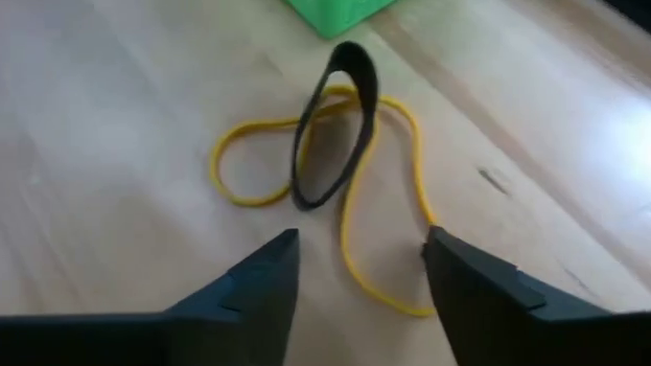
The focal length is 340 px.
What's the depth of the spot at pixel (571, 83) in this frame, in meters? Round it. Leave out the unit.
0.14
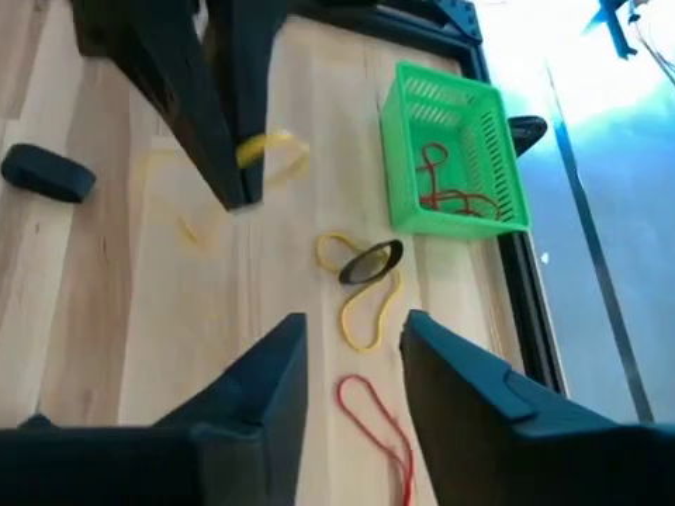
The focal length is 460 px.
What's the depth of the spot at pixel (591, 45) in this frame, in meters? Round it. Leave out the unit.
2.50
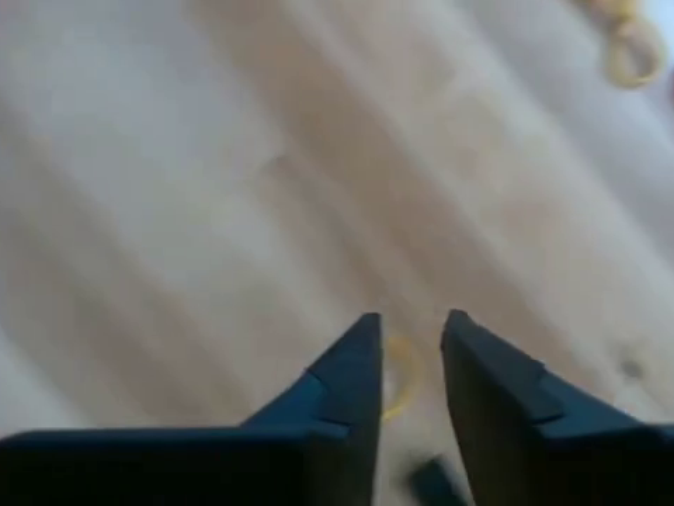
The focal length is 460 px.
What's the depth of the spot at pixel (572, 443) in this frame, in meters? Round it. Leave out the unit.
0.05
